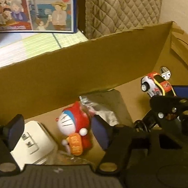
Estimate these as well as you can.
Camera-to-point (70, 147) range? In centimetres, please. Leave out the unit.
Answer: 22.0
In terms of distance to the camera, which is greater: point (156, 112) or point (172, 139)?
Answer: point (156, 112)
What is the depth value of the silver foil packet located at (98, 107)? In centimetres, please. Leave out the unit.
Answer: 23.6
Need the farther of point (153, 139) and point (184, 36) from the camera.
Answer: point (184, 36)
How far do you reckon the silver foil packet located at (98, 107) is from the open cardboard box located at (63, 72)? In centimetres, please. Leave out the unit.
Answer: 6.7
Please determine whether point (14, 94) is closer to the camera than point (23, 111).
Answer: yes
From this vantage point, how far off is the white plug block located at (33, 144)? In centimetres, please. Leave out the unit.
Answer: 20.7
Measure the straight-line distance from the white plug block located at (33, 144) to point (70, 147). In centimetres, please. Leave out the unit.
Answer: 4.8
